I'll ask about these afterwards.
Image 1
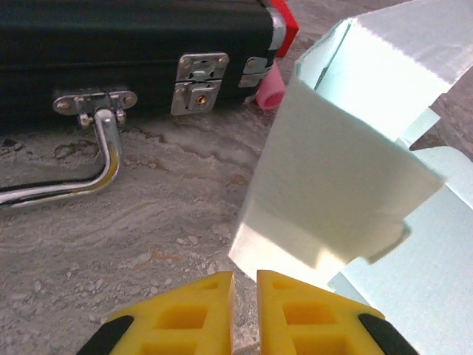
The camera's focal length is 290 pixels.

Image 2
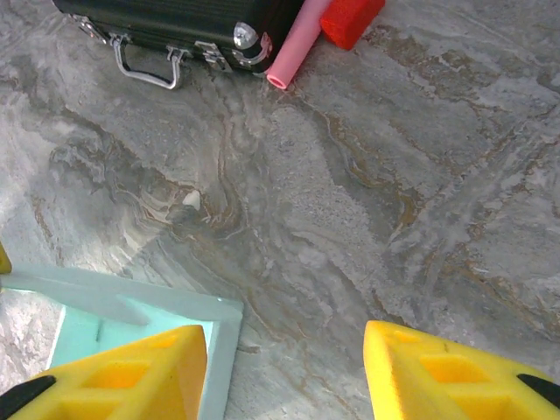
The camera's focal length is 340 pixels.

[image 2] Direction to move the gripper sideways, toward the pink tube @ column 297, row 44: right.
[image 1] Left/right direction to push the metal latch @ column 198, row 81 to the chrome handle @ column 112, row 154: left.
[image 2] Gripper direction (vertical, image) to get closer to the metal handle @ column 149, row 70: up.
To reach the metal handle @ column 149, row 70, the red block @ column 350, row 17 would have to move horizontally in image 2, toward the left.
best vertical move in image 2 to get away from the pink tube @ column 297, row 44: down
